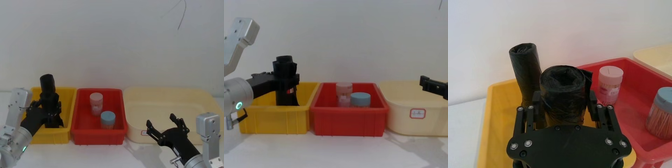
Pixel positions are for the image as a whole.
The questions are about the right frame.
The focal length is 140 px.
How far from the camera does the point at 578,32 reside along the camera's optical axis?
36.0 cm

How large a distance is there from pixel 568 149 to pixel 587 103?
7.0 cm

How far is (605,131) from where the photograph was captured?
0.115 metres

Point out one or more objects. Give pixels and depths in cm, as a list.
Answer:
- garbage bag (563, 92): 13.3 cm

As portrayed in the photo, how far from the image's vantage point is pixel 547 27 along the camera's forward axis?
1.092 ft

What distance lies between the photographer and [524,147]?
0.104 meters

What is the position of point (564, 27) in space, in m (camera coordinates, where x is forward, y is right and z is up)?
(0.341, 0.013, 0.143)

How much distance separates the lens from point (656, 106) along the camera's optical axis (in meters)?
0.243

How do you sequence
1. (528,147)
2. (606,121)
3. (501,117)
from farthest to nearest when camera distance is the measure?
(501,117), (606,121), (528,147)

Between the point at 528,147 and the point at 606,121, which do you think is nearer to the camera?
the point at 528,147

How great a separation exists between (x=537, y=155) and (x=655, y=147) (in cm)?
24.5

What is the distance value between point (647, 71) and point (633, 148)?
23.7cm

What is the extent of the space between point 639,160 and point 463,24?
0.390 m

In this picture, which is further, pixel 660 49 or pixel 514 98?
pixel 660 49

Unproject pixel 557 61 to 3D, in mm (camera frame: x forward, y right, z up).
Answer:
(389, -5, 66)

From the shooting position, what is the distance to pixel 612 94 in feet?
1.072

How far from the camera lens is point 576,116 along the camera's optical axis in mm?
153

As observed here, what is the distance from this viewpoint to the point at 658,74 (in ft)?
1.039
